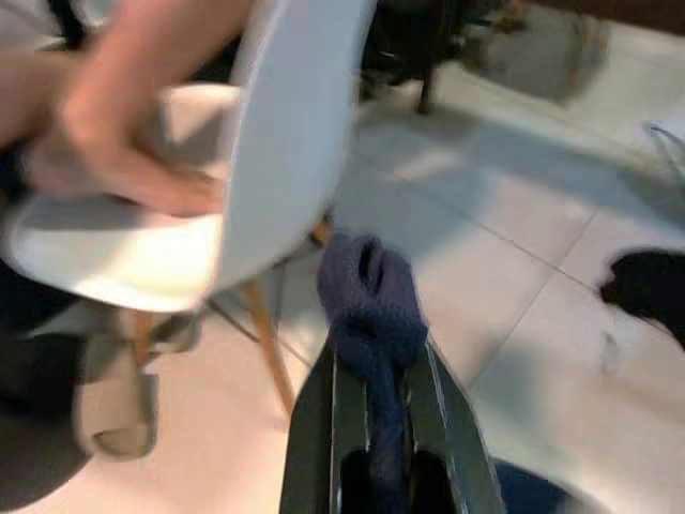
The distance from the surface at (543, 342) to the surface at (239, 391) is 630 mm.
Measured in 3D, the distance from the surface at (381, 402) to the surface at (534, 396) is 905 mm.
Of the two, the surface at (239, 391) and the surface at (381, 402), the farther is the surface at (239, 391).
